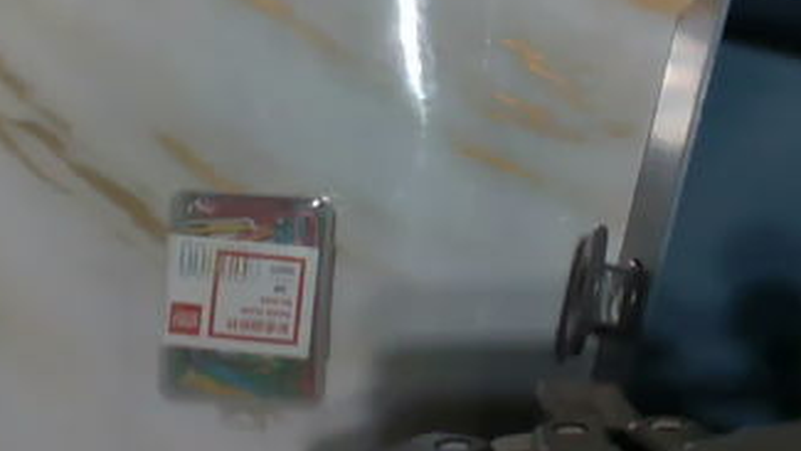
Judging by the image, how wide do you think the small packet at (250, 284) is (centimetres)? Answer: 5.6 cm
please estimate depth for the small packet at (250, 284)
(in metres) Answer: 0.386 m
